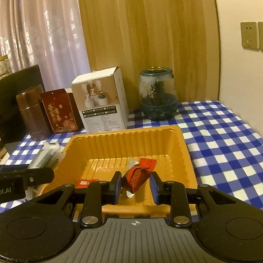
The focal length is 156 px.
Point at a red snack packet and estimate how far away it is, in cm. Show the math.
Location: (136, 177)
Edges: (125, 189), (151, 158)
Apparent size = sqrt((151 - 125)^2 + (189 - 158)^2) = 40 px
Actual size ≈ 3.9 cm
Depth = focal length * actual size / apparent size = 156 * 3.9 / 40 = 15.2 cm
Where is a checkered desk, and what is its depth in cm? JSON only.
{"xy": [229, 144], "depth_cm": 36.5}
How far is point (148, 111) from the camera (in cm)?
49.6
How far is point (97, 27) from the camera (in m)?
0.428
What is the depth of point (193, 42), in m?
0.469
